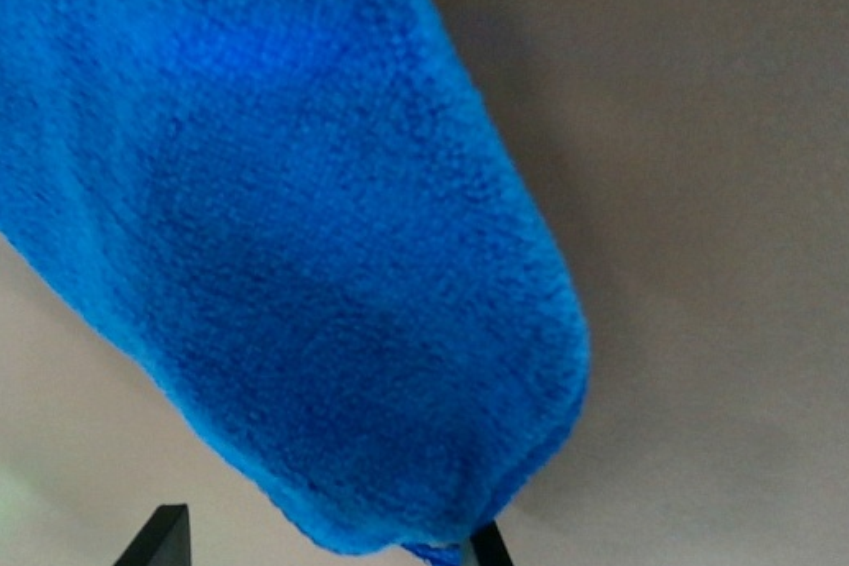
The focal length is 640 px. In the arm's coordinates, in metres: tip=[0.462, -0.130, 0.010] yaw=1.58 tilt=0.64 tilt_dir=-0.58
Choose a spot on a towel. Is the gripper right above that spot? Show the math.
Towel: at (214, 114)
Going straight down, the gripper lands at: (351, 490)
Error right in the picture: about -0.013 m
Error up in the picture: about 0.110 m
Picture right, in the arm's axes = (cos(yaw), sin(yaw)) = (cos(1.58), sin(1.58)) = (-0.009, 1.000)
Picture up, in the arm's axes = (-sin(yaw), cos(yaw)) = (-1.000, -0.009)
Move = error right * picture right + error up * picture up = -0.013 * (-0.009, 1.000) + 0.110 * (-1.000, -0.009) = (-0.110, -0.014) m
New position = tip + move = (0.462, -0.130) + (-0.110, -0.014) = (0.352, -0.144) m
Length of the move = sqrt((-0.110)^2 + (-0.014)^2) = 0.111 m
Lined up (within 0.02 m)? 0.111 >= 0.02, so no
